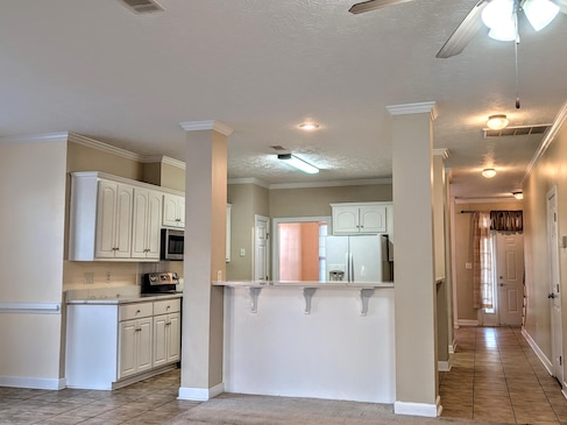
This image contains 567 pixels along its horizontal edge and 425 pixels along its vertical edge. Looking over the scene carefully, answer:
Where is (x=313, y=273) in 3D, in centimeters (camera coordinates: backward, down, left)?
(-1152, 126, -63)

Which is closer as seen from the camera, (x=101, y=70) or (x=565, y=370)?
(x=101, y=70)

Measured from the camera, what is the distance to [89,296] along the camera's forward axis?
5.81 m

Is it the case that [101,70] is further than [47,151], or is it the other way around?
[47,151]

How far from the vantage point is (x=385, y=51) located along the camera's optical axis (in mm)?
3502

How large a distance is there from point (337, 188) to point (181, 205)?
2908mm

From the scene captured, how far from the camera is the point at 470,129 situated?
551 centimetres

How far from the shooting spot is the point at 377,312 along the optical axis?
4909 mm

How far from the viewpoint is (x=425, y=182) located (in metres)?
4.61

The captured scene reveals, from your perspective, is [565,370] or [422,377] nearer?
[422,377]

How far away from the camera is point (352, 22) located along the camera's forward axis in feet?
10.1

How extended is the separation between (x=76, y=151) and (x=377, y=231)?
454 cm

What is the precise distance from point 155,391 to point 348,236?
390 centimetres

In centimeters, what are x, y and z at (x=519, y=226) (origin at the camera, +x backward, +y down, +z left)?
(-1139, 29, -485)

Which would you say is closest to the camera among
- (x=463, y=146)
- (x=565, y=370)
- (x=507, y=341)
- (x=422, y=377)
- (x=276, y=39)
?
(x=276, y=39)

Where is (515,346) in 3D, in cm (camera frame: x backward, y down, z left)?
(-848, 205, -354)

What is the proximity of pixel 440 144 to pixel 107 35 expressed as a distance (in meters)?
4.04

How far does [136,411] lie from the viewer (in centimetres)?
468

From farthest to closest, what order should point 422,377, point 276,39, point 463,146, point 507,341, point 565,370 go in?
point 507,341 > point 463,146 > point 565,370 > point 422,377 > point 276,39

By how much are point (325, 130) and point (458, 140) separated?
1491 mm

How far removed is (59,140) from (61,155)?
0.16m

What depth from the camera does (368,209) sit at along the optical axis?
8496mm

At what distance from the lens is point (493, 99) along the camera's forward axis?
4.53 meters
